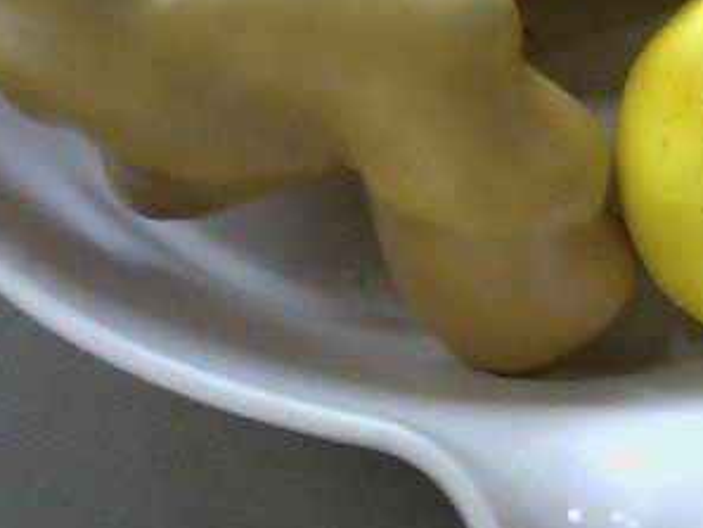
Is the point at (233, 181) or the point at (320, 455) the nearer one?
the point at (233, 181)
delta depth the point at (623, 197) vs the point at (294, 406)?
2.7 centimeters
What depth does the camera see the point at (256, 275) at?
18.4 centimeters
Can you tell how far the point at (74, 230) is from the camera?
16.7 centimeters
